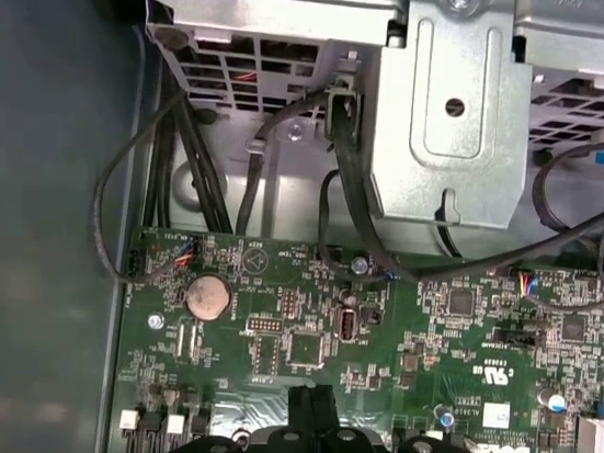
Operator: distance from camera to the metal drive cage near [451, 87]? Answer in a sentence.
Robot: In camera coordinates, the metal drive cage near [451, 87] has a depth of 13 centimetres.
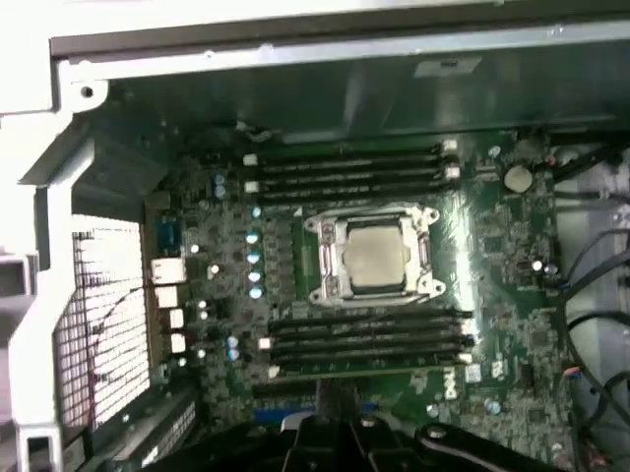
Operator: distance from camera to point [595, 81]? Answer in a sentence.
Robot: In camera coordinates, point [595, 81] has a depth of 22 centimetres.
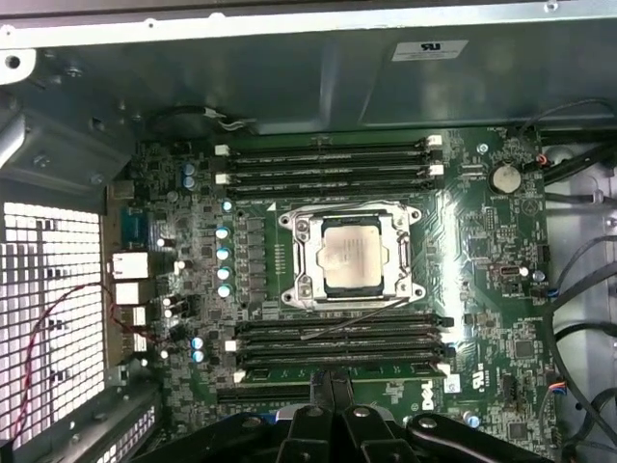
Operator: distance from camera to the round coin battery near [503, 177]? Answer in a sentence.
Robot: In camera coordinates, the round coin battery near [503, 177] has a depth of 27 centimetres.
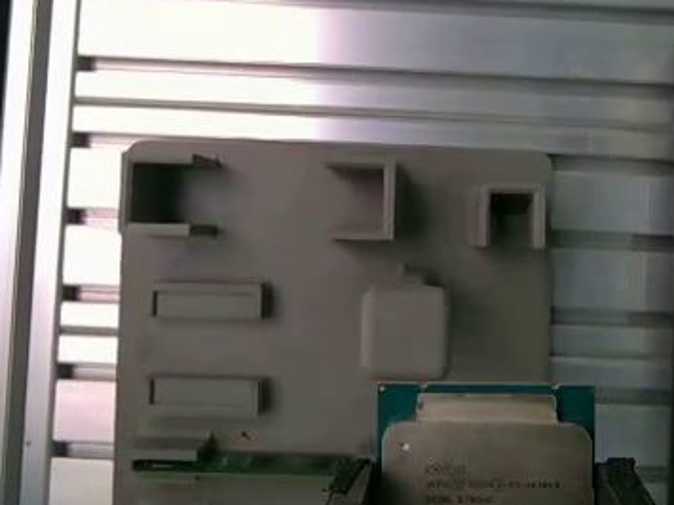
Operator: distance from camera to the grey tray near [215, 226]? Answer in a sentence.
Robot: In camera coordinates, the grey tray near [215, 226] has a depth of 39 centimetres.
